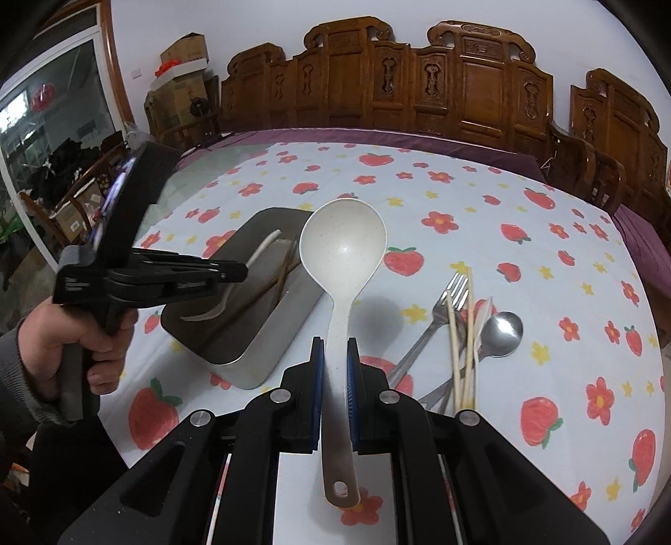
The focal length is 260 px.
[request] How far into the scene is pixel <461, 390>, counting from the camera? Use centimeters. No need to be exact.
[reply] 19 cm
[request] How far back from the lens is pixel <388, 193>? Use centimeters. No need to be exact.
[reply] 43 cm
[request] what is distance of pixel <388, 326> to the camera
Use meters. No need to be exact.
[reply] 0.25 m
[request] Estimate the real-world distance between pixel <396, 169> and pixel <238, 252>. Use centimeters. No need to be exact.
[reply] 37 cm
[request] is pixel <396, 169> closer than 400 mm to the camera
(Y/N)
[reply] N
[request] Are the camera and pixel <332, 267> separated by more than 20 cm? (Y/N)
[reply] N
